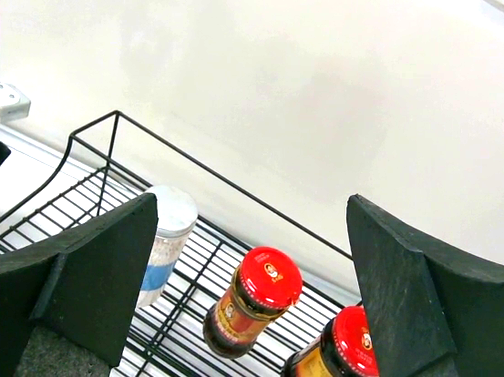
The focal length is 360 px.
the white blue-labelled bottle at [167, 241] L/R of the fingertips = left
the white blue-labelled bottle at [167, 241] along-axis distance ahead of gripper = 7 cm
